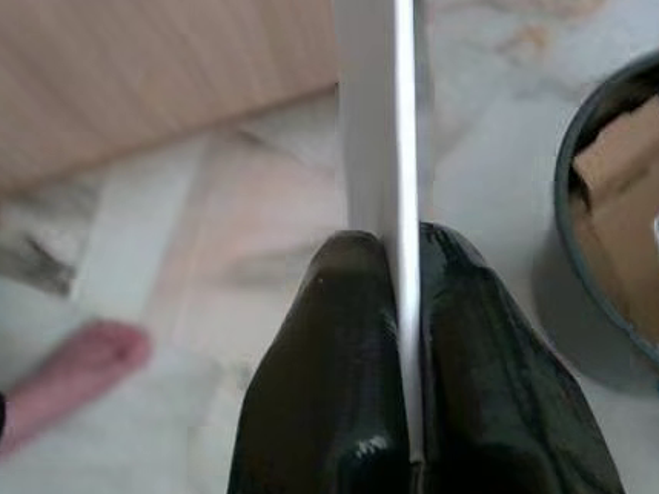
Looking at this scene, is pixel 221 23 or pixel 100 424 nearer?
pixel 221 23

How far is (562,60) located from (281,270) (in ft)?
1.513

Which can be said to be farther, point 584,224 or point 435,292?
point 584,224

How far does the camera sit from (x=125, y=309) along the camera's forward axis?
782mm

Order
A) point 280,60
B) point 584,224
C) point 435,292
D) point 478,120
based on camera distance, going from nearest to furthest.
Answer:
1. point 435,292
2. point 584,224
3. point 280,60
4. point 478,120

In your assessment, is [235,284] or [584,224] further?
[235,284]

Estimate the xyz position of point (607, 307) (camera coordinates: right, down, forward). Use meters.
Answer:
(0.186, 0.040, 0.415)

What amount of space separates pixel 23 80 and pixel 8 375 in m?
0.396

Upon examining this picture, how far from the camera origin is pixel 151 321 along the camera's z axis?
2.527 ft

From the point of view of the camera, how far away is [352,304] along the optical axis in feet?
0.221

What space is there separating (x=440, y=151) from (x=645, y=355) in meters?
0.431

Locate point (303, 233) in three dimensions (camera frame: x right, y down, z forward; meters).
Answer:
(-0.033, -0.018, 0.782)

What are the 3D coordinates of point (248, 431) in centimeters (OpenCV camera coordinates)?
(-0.8, 1.8, 6.4)

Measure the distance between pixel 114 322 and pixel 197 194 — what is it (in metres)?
0.191

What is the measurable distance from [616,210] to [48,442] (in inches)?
26.62

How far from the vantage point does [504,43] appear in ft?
2.691

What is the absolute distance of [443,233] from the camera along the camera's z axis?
80 millimetres

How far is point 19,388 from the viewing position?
72.6 cm

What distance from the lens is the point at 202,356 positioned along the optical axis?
2.443 ft

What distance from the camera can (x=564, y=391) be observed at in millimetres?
63

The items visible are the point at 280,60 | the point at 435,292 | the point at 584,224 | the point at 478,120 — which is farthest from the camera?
the point at 478,120

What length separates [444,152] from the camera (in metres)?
0.789

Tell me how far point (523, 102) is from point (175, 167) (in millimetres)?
468
